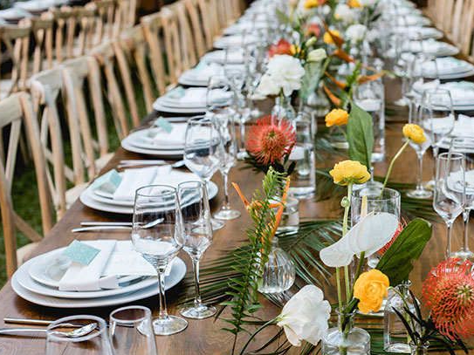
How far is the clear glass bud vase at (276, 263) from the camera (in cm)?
137.8
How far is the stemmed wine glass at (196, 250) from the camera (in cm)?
125.8
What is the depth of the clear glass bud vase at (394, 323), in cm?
116.9
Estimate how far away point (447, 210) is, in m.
1.454
